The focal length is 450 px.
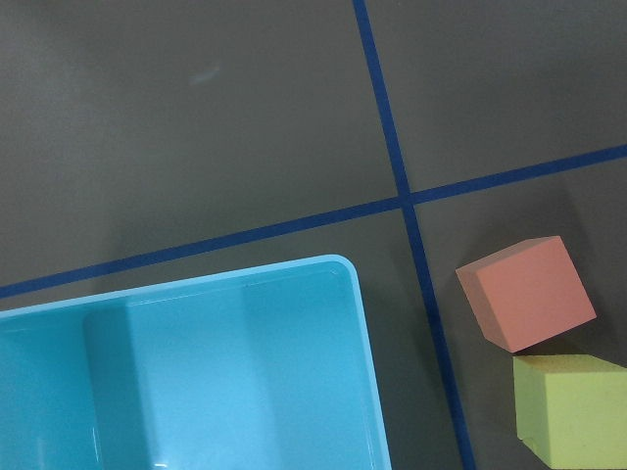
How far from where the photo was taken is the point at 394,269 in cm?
38.2

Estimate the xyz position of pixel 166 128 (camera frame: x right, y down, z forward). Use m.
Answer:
(-0.129, -0.095, 0.398)

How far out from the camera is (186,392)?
383mm

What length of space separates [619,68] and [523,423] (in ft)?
0.99

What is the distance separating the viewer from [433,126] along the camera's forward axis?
38.5cm

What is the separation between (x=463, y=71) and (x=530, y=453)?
12.66 inches

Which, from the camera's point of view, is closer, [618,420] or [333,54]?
[618,420]

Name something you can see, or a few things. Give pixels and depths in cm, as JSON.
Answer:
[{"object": "yellow cube", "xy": [573, 405], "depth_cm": 31.1}, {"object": "orange cube", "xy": [526, 292], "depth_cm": 31.9}]

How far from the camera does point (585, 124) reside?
1.239ft

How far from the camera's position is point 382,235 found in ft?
1.26

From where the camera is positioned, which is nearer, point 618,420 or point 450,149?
point 618,420

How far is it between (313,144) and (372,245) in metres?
0.10

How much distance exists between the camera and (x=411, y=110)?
387 millimetres

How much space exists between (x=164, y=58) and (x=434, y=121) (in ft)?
0.80

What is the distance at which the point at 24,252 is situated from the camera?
1.314ft

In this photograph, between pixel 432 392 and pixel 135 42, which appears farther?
pixel 135 42

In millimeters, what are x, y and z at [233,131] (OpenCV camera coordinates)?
(-69, -91, 395)

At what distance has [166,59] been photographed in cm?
40.1
